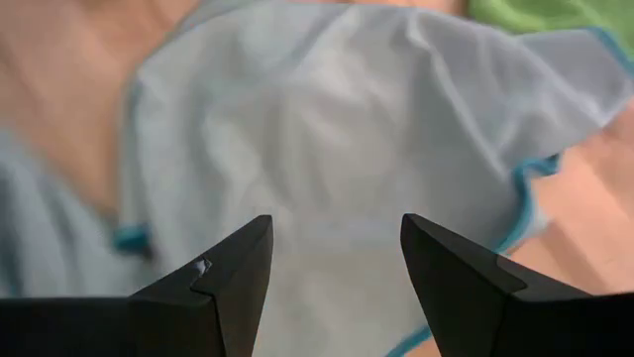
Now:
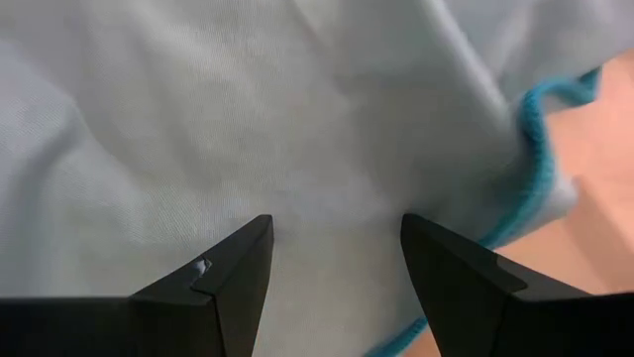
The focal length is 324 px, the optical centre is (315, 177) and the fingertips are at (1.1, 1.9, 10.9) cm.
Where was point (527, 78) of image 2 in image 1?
[518, 157]
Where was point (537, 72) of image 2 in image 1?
[524, 154]
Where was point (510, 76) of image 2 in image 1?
[508, 156]
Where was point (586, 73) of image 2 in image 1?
[551, 156]
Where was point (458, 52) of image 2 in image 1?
[474, 137]
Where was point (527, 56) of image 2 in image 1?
[518, 144]
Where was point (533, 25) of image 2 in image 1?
[520, 127]
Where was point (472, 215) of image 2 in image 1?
[478, 238]
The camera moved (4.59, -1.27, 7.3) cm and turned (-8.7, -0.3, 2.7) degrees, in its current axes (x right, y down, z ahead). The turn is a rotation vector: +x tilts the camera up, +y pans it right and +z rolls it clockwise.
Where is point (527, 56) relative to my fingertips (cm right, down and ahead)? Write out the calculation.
Match in image 1: (518, 144)
Lens distortion: small
Without the rotation = (518, 144) rotated by (8.7, 0.3, -2.7) degrees = (524, 83)
Parallax in y = 83 - 56 = 27 px
Pixels from centre = 83 - 177 = -94 px
Depth = (focal length · move down - pixels from centre · move ahead) / parallax = (324 · (-1.27) - (-94) · 7.3) / 27 = (-411.48 - (-686.2)) / 27 = 274.72 / 27 = 10.2 cm
Right of the camera ≈ 6.8 cm
Down from the camera ≈ -3.9 cm
From the fingertips = (right, down, depth) - fingertips = (6.8, -3.9, 10.2) - (1.1, 1.9, 10.9) = (5.7, -5.8, -0.7) cm
Is that point where the fingertips would close? no
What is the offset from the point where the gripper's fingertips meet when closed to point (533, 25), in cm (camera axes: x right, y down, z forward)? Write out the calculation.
Match in image 1: (520, 127)
Lens distortion: small
Without the rotation = (520, 127) rotated by (8.7, 0.3, -2.7) degrees = (526, 65)
Parallax in y = 65 - 25 = 40 px
Pixels from centre = 65 - 177 = -112 px
Depth = (focal length · move down - pixels from centre · move ahead) / parallax = (324 · (-1.27) - (-112) · 7.3) / 40 = (-411.48 - (-817.6)) / 40 = 406.12 / 40 = 10.2 cm
Right of the camera = (x - centre x) · depth / focal length = (533 - 315) · 10.2 / 324 = 6.9 cm
Down from the camera = (y - centre y) · depth / focal length = (25 - 177) · 10.2 / 324 = -4.8 cm
From the fingertips = (right, down, depth) - fingertips = (6.9, -4.8, 10.2) - (1.1, 1.9, 10.9) = (5.8, -6.7, -0.7) cm
Is that point where the fingertips would close? no
